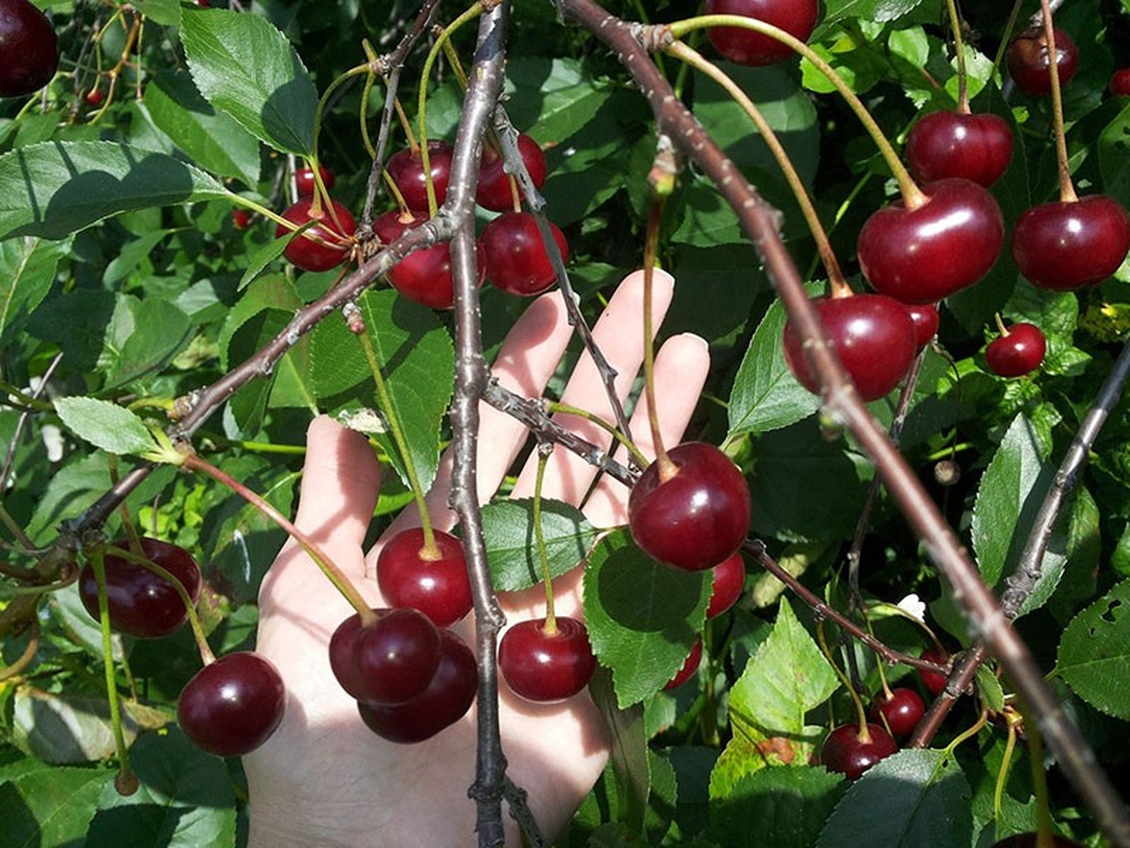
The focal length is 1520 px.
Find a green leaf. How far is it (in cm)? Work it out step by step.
Location: (640, 615)
Endpoints: (625, 530), (653, 693)
Apparent span = √((653 - 625)² + (693 - 530)²) = 165 px
Actual span ≈ 3.2 cm
Distance from the camera = focal length · actual span / apparent span = 1520 · 3.2 / 165 = 29.5 cm
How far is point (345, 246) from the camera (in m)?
0.34
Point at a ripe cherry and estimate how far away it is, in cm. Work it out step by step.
Location: (932, 243)
Endpoints: (863, 274), (999, 211)
Apparent span = √((999 - 863)² + (274 - 211)²) = 150 px
Actual span ≈ 2.4 cm
Distance from the camera = focal length · actual span / apparent span = 1520 · 2.4 / 150 = 24.3 cm
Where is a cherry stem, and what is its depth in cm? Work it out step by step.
Location: (834, 79)
Endpoints: (706, 14), (927, 195)
Apparent span = √((927 - 706)² + (195 - 14)²) = 286 px
Actual span ≈ 4.5 cm
Distance from the camera = focal length · actual span / apparent span = 1520 · 4.5 / 286 = 23.9 cm
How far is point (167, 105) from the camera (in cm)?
44.7
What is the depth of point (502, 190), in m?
0.34
